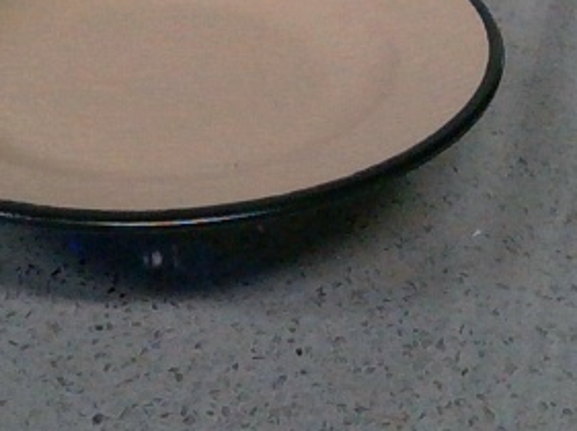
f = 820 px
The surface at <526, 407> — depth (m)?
0.208 m
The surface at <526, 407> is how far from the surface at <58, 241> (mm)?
137 mm
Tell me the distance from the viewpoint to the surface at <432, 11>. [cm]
28.7 cm
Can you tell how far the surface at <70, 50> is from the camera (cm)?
30.4 cm
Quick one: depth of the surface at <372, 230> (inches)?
10.2 in
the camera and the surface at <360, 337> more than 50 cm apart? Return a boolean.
False
